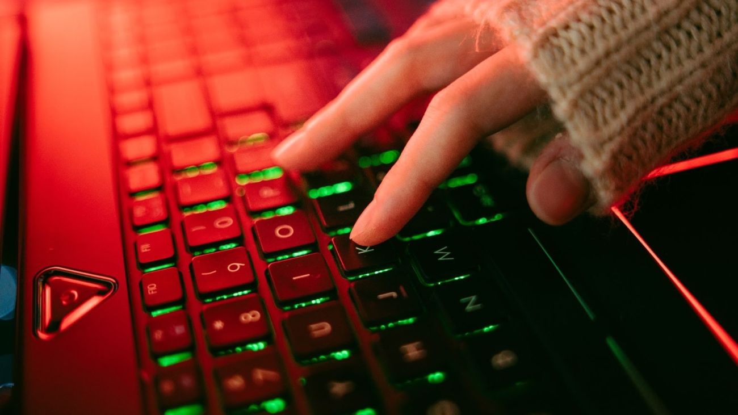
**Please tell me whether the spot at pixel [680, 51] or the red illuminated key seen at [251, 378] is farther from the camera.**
spot at pixel [680, 51]

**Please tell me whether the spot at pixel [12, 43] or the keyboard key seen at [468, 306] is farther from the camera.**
spot at pixel [12, 43]

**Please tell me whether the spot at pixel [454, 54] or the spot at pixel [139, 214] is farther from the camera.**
spot at pixel [454, 54]

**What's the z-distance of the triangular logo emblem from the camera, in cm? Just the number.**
17.8

